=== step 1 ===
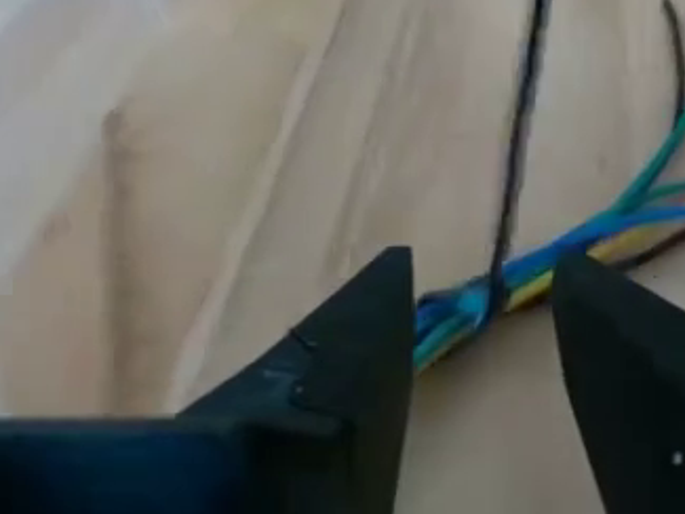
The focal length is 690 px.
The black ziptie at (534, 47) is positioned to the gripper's right.
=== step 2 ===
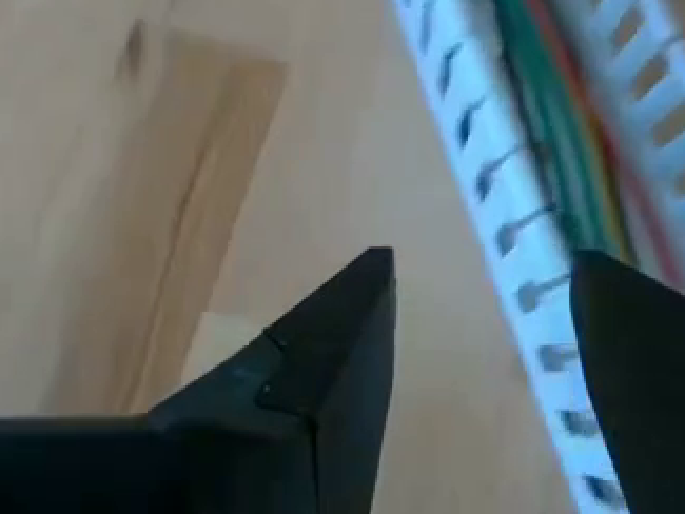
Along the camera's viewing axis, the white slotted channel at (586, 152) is 0.201 meters out.
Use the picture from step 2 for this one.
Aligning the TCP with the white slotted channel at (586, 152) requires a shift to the right.
